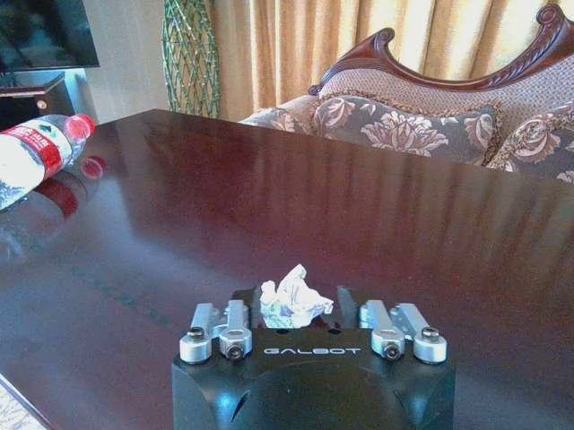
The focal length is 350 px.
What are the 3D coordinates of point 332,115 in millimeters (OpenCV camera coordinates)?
(199, -415, 1424)

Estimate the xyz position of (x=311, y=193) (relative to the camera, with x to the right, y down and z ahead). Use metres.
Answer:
(0.030, -0.025, 0.374)

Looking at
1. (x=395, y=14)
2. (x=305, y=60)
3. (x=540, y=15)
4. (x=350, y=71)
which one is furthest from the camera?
(x=305, y=60)

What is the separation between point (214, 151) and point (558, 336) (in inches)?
16.22

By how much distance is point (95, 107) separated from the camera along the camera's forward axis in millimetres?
2354

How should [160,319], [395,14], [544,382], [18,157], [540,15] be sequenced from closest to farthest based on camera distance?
[544,382] < [160,319] < [18,157] < [540,15] < [395,14]

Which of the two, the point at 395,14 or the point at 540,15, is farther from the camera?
the point at 395,14

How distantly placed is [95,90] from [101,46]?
289 millimetres

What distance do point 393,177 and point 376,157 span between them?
64 mm

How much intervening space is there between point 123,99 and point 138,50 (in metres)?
0.369

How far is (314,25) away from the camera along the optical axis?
6.972 ft

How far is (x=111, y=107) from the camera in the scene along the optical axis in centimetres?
244.5

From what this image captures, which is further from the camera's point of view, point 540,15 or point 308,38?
point 308,38

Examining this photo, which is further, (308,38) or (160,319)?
(308,38)

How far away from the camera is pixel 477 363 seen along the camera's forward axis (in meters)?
0.197

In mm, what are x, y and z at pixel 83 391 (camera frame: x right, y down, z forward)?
(-109, 95, 189)

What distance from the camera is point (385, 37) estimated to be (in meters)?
1.489

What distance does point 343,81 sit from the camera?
5.205 ft

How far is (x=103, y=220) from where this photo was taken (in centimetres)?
33.7

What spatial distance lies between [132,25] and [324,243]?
272.1 centimetres

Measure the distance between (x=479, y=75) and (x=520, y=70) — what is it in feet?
1.825

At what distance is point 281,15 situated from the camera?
7.108 feet

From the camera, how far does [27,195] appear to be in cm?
38.4
